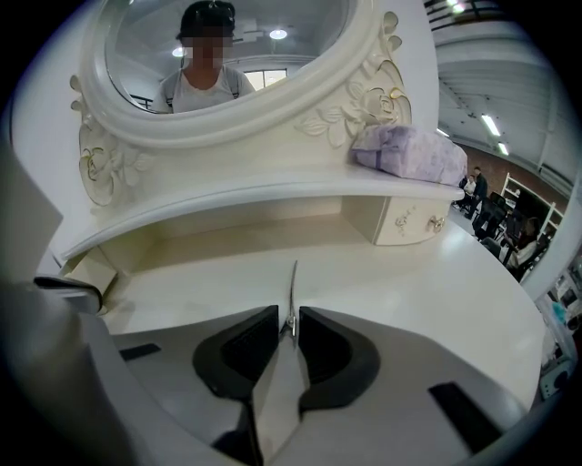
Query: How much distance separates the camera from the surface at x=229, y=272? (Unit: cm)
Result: 14.9
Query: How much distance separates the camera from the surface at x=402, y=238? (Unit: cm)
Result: 15.8
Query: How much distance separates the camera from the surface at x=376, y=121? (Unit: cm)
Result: 15.2
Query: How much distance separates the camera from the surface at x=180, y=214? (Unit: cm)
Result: 9.4
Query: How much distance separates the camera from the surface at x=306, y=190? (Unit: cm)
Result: 10.3
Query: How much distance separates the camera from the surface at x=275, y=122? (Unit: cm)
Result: 14.8
